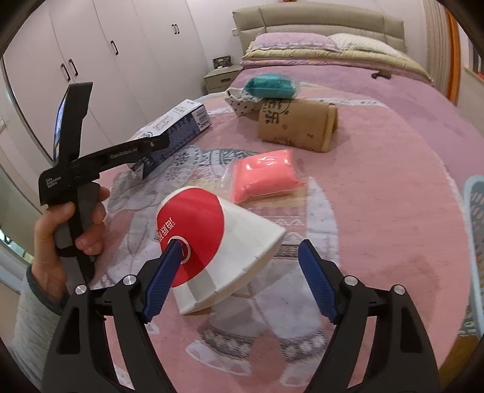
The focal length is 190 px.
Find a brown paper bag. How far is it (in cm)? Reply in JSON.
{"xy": [296, 124], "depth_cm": 17.2}
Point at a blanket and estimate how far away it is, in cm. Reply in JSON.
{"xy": [378, 196], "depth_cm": 13.0}
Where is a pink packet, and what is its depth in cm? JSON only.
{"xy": [263, 175], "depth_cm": 14.7}
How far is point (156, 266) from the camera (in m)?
0.080
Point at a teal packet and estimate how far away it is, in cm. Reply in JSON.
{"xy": [269, 85], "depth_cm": 16.3}
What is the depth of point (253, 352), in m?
0.091
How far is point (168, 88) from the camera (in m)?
1.314
